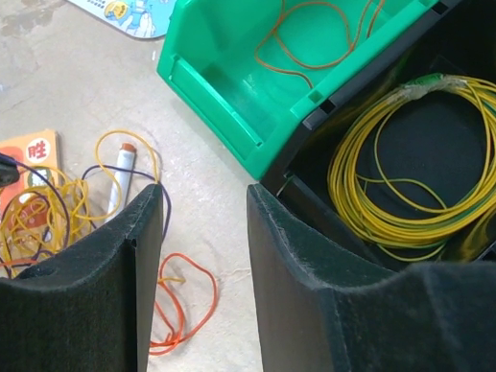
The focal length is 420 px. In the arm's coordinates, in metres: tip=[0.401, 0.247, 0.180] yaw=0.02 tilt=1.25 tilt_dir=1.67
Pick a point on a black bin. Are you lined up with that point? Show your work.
Black bin: at (484, 36)
Spot straight below the gripper: (255, 244)
Offset right in the picture ≈ 0.157 m
Offset up in the picture ≈ 0.121 m
Picture right, in the arm's axes = (cos(yaw), sin(yaw)) = (cos(0.02), sin(0.02)) = (1.000, 0.020)
Picture up, in the arm's axes = (-sin(yaw), cos(yaw)) = (-0.020, 1.000)
Move = offset right × picture right + offset up × picture up = 0.157 × (1.000, 0.020) + 0.121 × (-0.020, 1.000) = (0.155, 0.124) m
Target = tip + move = (0.401, 0.247) + (0.155, 0.124) = (0.556, 0.371) m
Length of the move = √(0.155² + 0.124²) = 0.198 m
Lined up (within 0.02 m)? 0.198 ≥ 0.02, so no
